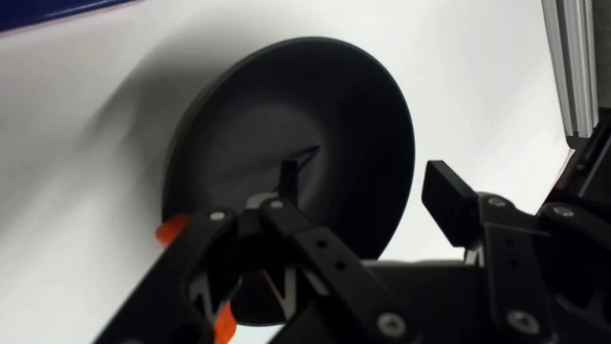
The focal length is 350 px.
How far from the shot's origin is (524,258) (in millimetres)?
85

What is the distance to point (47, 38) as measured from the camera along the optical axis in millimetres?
182

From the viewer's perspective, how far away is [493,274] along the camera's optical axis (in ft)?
0.263

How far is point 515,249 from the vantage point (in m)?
0.088

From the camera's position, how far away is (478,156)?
1.461 feet

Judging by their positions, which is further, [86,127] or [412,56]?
[412,56]

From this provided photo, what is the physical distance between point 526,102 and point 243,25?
432 mm

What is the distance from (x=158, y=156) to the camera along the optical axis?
0.227m

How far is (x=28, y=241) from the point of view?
0.197 meters

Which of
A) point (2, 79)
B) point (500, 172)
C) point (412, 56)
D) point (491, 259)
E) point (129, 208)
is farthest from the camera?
point (500, 172)

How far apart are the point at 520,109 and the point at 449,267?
0.481 meters

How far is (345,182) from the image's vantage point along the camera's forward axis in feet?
0.962

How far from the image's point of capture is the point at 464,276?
90 mm

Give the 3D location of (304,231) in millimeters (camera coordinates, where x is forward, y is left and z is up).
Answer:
(96, 1, -16)

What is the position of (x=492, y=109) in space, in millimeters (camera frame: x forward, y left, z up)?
(442, -233, 81)

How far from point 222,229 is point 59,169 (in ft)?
0.484

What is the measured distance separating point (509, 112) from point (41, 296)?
523mm

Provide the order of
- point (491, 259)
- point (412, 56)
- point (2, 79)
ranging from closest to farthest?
1. point (491, 259)
2. point (2, 79)
3. point (412, 56)

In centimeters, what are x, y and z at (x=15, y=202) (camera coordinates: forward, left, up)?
(18.8, 15.7, -1.5)

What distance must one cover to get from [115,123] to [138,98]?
20mm

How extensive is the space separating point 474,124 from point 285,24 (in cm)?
28.2

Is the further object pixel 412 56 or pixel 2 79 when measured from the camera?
pixel 412 56
